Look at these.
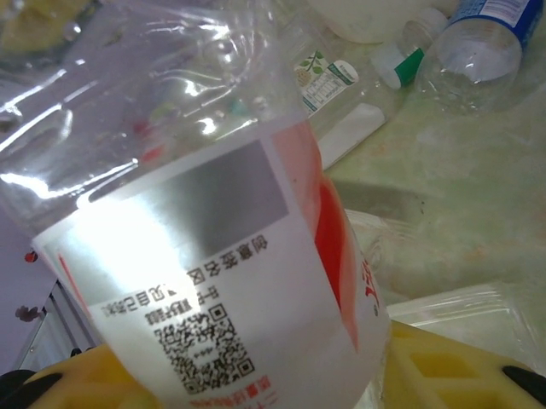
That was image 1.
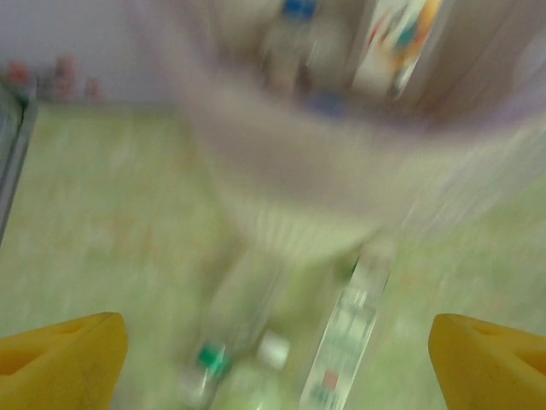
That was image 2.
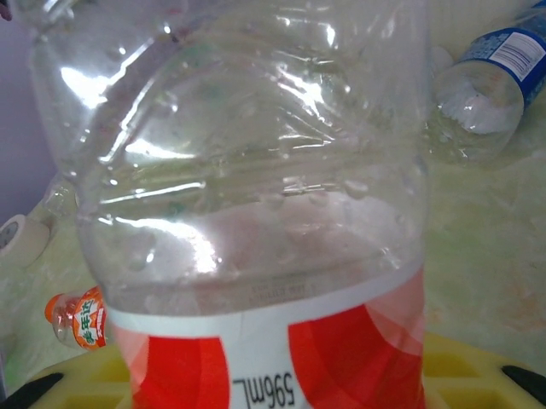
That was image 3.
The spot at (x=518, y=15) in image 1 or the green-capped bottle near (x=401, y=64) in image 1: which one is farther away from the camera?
the green-capped bottle near (x=401, y=64) in image 1

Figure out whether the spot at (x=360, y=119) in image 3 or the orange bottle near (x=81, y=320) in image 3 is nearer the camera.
the spot at (x=360, y=119) in image 3

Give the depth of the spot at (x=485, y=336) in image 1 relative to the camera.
roughly 0.218 m

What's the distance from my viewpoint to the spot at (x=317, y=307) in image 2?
roughly 0.399 m

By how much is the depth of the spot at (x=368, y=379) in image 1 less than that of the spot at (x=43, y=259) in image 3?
0.376 m

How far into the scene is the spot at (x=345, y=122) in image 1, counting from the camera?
roughly 0.342 m

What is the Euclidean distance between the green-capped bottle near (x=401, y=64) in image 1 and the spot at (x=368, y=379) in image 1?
roughly 0.283 m

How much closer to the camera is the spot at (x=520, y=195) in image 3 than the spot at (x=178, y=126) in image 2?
0.263 m

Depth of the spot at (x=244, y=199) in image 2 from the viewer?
roughly 0.245 m

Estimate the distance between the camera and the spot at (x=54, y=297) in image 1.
roughly 0.622 m

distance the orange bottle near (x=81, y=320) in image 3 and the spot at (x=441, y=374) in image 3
roughly 0.272 m

